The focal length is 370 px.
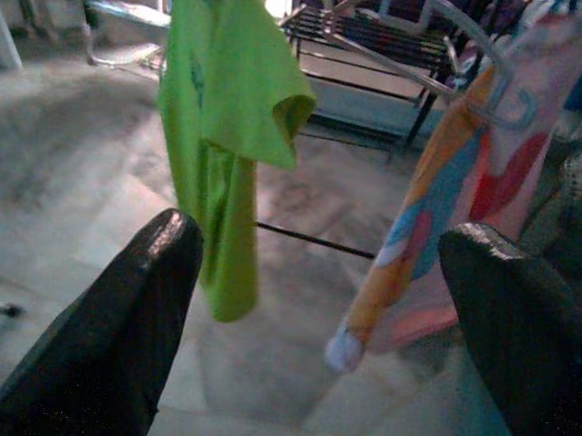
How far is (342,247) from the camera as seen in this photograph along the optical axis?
1.083 meters

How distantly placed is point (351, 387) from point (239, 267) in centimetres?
44.8

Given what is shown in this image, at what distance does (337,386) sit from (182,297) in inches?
32.50

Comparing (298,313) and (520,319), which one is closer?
(520,319)

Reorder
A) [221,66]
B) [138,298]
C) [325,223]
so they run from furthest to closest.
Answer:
[325,223], [221,66], [138,298]

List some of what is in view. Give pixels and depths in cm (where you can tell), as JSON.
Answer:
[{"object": "grey floor", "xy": [81, 182]}, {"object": "metal rack", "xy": [364, 44]}, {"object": "green T-shirt", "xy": [227, 116], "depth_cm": 38.6}]

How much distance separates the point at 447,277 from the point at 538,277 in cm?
3.0

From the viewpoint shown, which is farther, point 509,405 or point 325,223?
point 325,223

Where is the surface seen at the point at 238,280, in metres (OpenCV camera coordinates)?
(-0.081, 0.098, 0.585)

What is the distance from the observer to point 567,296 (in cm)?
6.5

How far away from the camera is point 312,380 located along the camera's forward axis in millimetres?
822

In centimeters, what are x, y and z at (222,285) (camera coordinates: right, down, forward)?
(-10.7, 10.5, 58.3)

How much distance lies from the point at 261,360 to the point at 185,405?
179mm

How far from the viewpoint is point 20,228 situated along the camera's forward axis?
986mm

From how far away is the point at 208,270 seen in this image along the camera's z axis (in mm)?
615

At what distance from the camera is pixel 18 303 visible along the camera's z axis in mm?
842

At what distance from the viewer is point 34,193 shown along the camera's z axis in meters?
1.089

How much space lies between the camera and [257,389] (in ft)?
2.596
